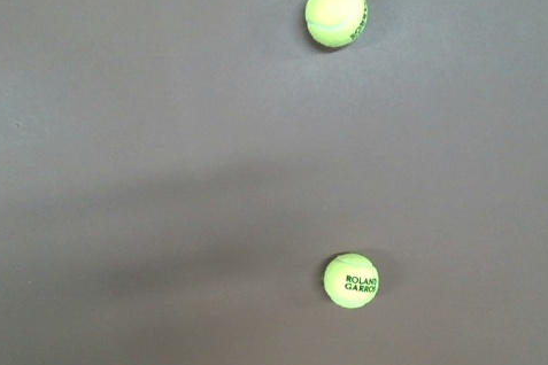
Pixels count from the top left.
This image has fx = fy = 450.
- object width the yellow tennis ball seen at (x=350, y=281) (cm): 6.7
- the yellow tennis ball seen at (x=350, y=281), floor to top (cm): 6.2
